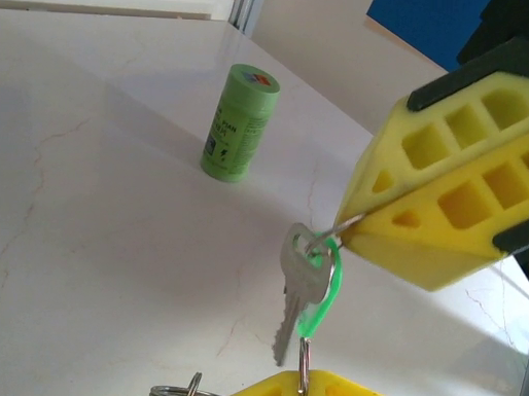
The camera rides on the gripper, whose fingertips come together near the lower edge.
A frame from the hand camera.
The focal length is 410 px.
Left or right of the claw is the green cylinder?
Left
The green cylinder: how far above or below the gripper axis, as the wrist camera sees it? No need to be exact.
Up by 3 centimetres
How far off is the green cylinder from whoever took this picture? No need to be exact.
36 centimetres
